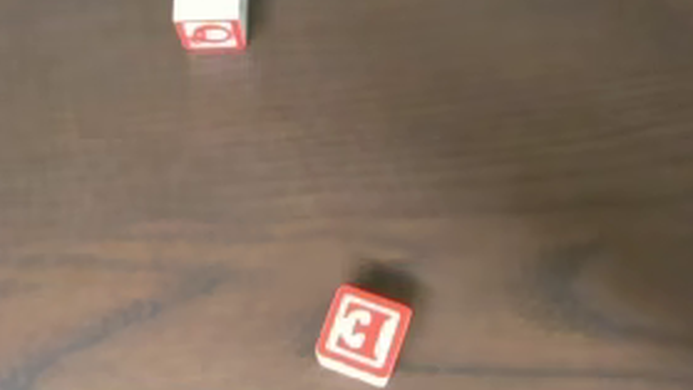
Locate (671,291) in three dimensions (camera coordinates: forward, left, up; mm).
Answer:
(349, -134, -40)

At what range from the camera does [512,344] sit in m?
0.343

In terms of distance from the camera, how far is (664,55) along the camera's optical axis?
0.384 metres

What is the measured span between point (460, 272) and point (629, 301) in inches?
2.76

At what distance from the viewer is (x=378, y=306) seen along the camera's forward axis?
32.1 cm

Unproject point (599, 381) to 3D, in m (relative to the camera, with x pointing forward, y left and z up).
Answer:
(0.338, -0.102, -0.076)

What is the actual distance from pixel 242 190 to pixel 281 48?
74 mm

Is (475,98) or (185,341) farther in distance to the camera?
(475,98)

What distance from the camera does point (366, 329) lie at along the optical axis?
31.8 centimetres

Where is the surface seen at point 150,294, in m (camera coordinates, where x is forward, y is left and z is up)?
(0.350, 0.087, -0.044)

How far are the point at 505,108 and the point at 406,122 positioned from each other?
0.150 ft

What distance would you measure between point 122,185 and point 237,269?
0.223 feet

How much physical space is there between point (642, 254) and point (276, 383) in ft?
0.538

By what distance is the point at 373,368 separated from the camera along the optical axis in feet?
1.031

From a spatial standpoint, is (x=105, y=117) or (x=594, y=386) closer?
(x=594, y=386)

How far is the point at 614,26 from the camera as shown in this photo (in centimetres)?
38.9

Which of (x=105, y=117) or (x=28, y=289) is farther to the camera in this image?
(x=105, y=117)

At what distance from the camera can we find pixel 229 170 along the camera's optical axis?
36.8 cm

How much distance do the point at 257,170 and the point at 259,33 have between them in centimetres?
7.1

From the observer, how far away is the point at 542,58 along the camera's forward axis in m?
0.385

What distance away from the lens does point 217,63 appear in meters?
0.386
